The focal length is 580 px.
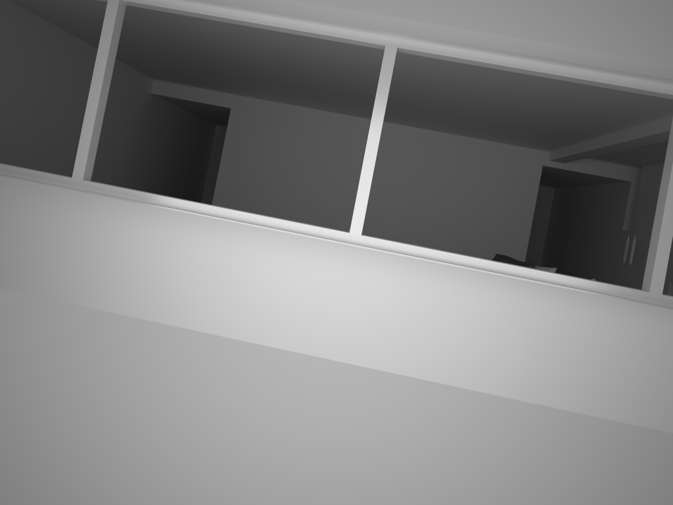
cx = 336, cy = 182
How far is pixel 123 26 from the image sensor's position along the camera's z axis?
619 cm

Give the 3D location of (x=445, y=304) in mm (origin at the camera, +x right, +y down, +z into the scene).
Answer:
(773, 855, 4087)

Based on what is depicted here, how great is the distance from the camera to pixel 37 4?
5.96 meters

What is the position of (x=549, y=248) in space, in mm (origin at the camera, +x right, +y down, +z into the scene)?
(4693, 1434, 12735)

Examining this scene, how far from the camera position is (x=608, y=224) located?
9.78m

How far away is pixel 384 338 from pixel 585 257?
7.68 metres

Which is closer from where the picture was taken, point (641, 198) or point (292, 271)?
point (292, 271)

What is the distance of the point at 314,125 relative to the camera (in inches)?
379

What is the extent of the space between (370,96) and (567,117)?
7.96 feet

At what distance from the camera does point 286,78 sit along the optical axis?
7.37 meters

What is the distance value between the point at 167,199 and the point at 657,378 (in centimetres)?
356

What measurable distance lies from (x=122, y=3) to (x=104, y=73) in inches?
20.3

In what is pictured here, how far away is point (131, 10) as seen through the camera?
17.8 feet

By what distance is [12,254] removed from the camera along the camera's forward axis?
432 cm

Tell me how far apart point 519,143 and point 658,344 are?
211 inches

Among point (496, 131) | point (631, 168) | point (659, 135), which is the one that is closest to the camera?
point (659, 135)

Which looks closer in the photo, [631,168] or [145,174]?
[631,168]

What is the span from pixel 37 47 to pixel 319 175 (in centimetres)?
456

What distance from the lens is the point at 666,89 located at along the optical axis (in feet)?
12.2

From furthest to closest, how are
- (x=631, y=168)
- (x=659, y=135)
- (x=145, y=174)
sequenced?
1. (x=145, y=174)
2. (x=631, y=168)
3. (x=659, y=135)

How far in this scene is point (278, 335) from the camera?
4161 millimetres

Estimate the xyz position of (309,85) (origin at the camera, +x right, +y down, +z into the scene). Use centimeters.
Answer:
(-35, -127, 753)

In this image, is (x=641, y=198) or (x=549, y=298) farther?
(x=641, y=198)
